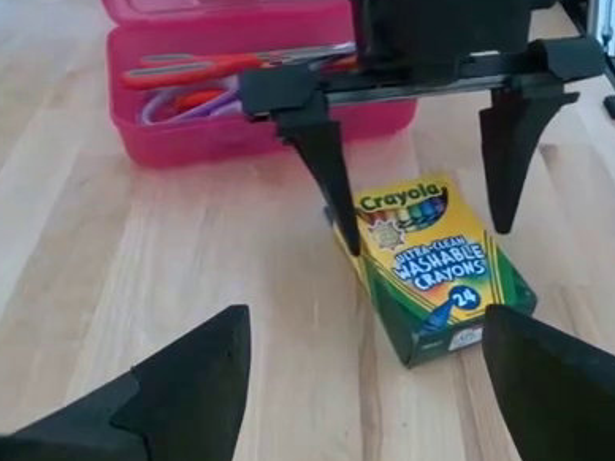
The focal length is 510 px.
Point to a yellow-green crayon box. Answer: <435, 268>
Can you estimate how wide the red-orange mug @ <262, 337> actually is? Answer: no red-orange mug visible
